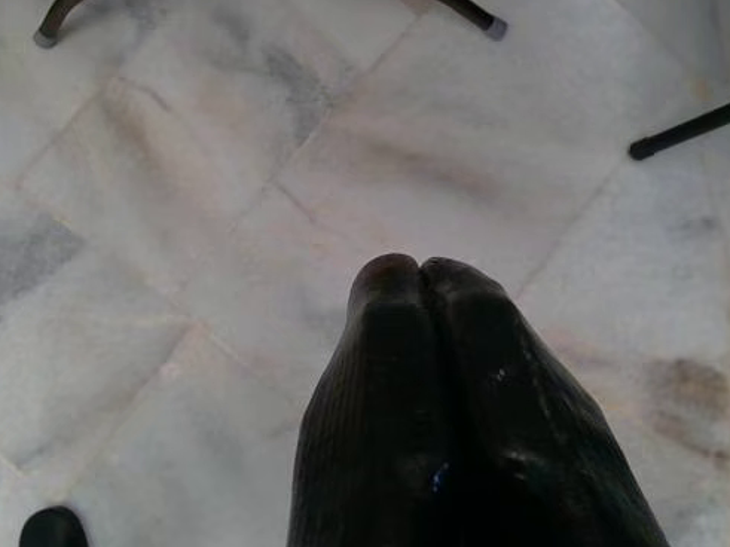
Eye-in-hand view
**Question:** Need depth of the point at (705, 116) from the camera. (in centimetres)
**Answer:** 64.6 cm

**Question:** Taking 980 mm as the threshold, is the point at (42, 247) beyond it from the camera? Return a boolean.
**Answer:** false

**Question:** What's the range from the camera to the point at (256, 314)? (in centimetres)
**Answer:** 69.4 cm

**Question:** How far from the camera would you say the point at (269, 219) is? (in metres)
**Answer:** 0.720 m

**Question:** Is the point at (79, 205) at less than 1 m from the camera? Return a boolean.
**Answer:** true

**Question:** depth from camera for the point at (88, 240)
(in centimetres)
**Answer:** 72.8 cm

